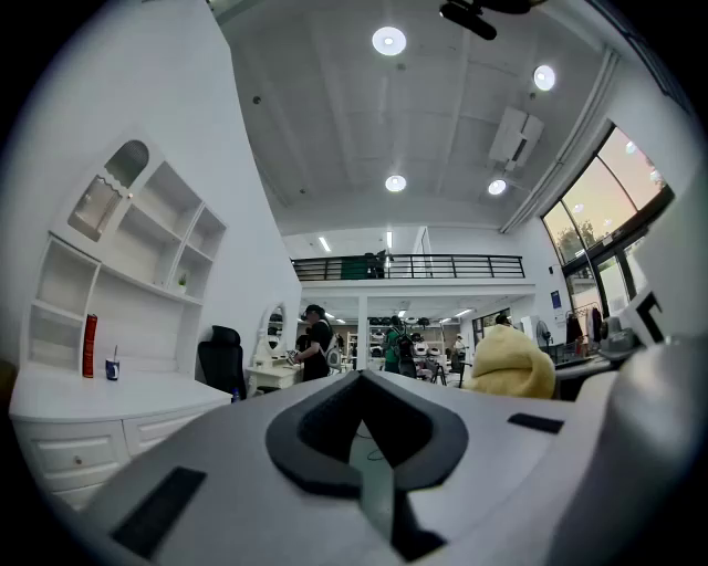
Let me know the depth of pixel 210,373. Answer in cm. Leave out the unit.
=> 93.4
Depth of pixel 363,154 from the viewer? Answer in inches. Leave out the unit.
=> 140.3
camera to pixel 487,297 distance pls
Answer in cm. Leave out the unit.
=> 399.2
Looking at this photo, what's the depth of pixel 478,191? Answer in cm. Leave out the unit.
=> 411.5
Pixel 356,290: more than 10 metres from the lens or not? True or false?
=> false
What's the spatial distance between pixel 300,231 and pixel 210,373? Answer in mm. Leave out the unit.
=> 4696
